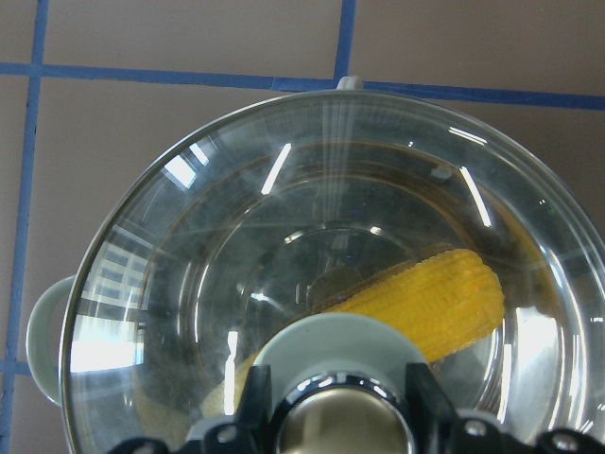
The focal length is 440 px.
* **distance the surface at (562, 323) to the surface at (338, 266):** 13 centimetres
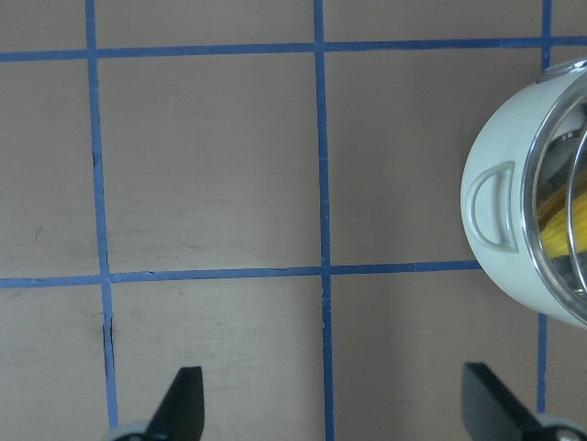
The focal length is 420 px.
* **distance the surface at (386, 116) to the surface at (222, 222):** 21 centimetres
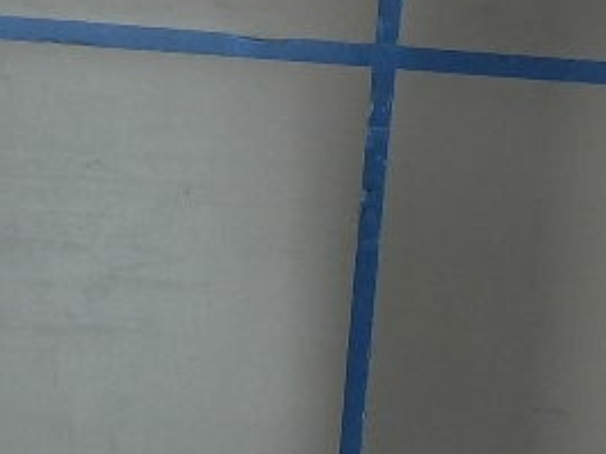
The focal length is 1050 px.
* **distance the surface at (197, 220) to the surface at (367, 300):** 8 centimetres
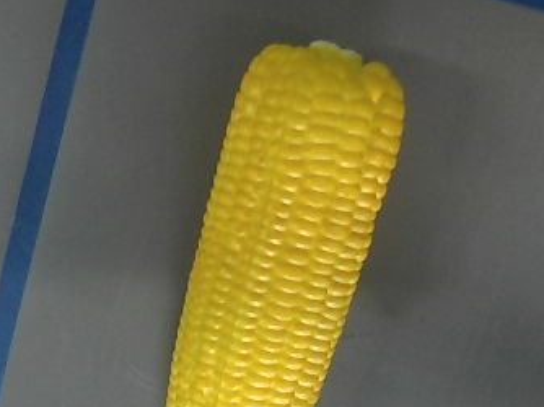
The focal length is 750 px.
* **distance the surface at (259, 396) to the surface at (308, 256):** 4 centimetres
